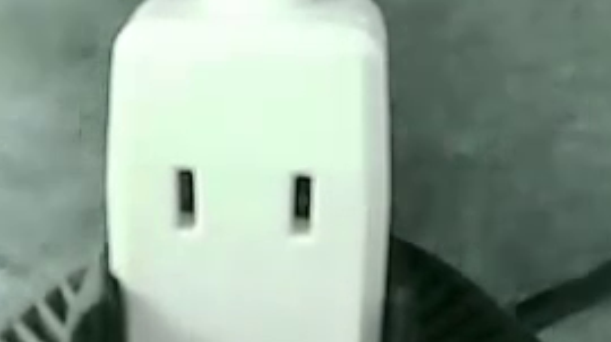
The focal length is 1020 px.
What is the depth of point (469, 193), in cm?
13.1
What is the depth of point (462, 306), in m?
0.111
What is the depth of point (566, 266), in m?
0.135
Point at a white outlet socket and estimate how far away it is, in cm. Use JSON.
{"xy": [247, 191], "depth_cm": 10.8}
